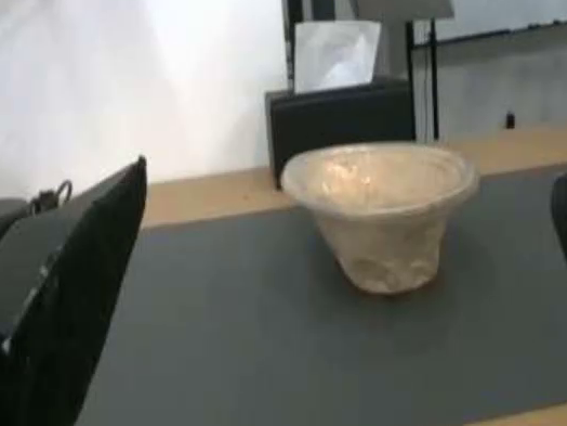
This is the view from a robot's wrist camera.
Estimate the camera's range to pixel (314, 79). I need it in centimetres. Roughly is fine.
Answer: About 76 cm.
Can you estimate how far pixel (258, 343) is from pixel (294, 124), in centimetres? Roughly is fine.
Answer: About 37 cm.
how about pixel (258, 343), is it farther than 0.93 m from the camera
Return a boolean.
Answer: False
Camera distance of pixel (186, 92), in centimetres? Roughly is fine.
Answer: About 86 cm.
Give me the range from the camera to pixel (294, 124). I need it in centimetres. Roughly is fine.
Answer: About 72 cm.
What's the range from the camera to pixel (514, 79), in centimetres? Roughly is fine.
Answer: About 315 cm.
